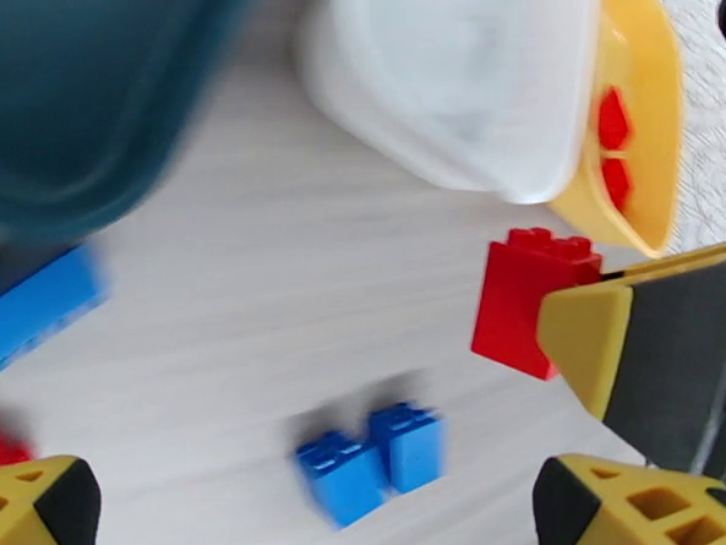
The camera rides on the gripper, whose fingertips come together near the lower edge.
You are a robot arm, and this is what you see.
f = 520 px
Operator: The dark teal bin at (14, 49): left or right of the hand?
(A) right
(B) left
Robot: B
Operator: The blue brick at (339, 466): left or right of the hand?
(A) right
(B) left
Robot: A
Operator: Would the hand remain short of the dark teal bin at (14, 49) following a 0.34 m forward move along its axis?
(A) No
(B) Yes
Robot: A
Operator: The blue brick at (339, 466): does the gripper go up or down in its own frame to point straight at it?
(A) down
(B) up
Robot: A
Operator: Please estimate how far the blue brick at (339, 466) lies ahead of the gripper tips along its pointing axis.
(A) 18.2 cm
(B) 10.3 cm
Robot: B
